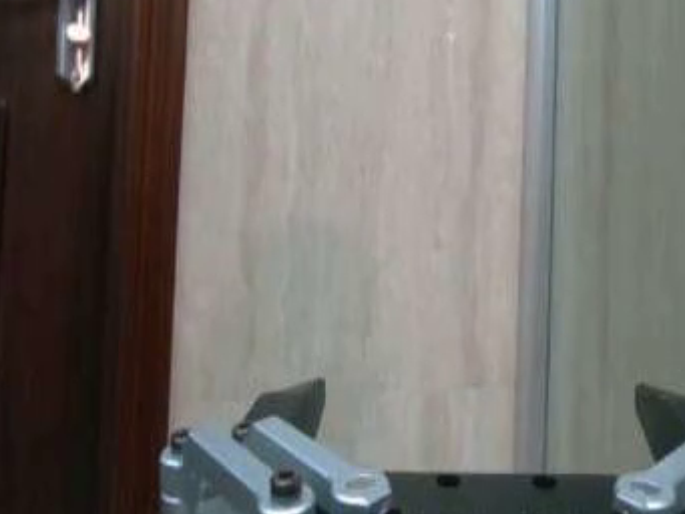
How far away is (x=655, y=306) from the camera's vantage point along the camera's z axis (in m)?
0.734

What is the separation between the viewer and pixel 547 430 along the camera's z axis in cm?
91.3

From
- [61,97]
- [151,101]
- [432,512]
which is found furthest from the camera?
[61,97]

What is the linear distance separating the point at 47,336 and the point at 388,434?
43.7 cm

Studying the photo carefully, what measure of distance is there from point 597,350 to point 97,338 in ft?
2.102

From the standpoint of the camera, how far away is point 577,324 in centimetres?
87.0

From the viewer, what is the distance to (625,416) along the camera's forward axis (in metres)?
0.779

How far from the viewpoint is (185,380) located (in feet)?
2.710

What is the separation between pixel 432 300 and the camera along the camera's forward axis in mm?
914

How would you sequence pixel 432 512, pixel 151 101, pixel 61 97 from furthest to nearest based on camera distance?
1. pixel 61 97
2. pixel 151 101
3. pixel 432 512

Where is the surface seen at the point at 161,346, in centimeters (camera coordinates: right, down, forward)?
(-20.2, 7.4, 79.8)

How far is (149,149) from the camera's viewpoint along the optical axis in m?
0.788

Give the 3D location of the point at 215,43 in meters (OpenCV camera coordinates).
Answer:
(-0.152, -0.199, 0.821)

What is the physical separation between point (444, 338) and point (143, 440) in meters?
0.394

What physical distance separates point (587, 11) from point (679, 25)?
0.656 ft

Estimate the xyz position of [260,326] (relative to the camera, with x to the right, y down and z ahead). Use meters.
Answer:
(-0.098, 0.063, 0.848)

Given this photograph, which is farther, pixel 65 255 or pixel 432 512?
pixel 65 255

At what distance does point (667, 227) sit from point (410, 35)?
1.300 feet

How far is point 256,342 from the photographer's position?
84.7cm

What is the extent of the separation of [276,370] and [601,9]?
581 millimetres

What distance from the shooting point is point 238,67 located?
82.9 cm

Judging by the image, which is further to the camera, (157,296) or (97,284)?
(97,284)

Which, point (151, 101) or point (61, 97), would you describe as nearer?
point (151, 101)
